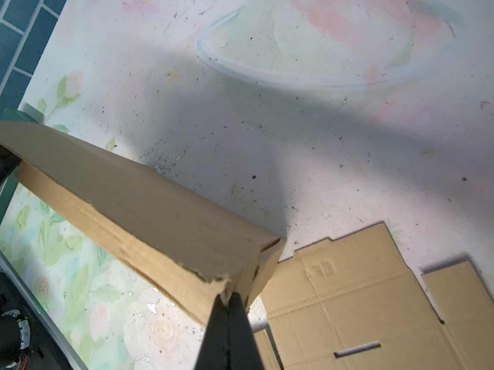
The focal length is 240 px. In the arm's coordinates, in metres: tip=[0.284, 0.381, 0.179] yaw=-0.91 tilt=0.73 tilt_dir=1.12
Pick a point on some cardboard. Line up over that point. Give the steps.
Cardboard: at (343, 296)
Spot straight below the gripper: (279, 251)
Error right in the picture ≈ 0.055 m
Error up in the picture ≈ -0.037 m
Picture right, in the arm's axes = (cos(yaw), sin(yaw)) = (cos(-0.91), sin(-0.91)) = (0.614, -0.790)
Picture up, in the arm's axes = (-sin(yaw), cos(yaw)) = (0.790, 0.614)
Move = error right × picture right + error up × picture up = 0.055 × (0.614, -0.790) + (-0.037) × (0.790, 0.614) = (0.005, -0.066) m
Target = tip + move = (0.284, 0.381) + (0.005, -0.066) = (0.289, 0.315) m
Distance to move = √(0.005² + (-0.066)²) = 0.066 m
Lined up before moving (within 0.02 m)? 0.066 ≥ 0.02, so no
